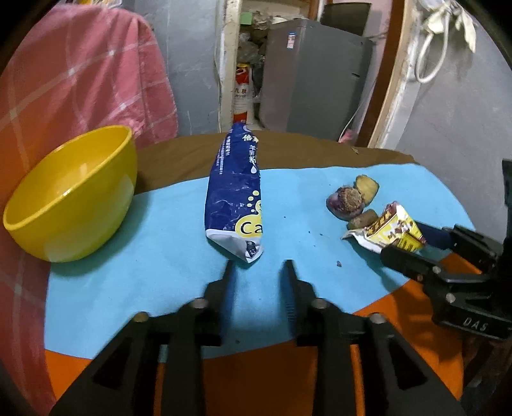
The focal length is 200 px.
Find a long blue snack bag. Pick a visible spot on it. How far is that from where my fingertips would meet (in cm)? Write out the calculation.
Where the fingertips would meet: pixel (256, 266), depth ≈ 13.1 cm
Long blue snack bag: pixel (235, 195), depth ≈ 14.6 cm
Forward = object depth - fingertip depth = 14.6 - 13.1 = 1.5 cm
Right of the fingertips ≈ -1.6 cm
Down from the fingertips ≈ -5.0 cm
Straight-line distance = √(forward² + right² + down²) = √(1.5² + (-1.6)² + (-5.0)²) = 5.5 cm
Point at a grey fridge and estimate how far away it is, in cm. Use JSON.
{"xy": [314, 80], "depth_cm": 84.1}
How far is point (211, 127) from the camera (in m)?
0.606
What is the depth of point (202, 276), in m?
0.118
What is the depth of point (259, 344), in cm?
9.3
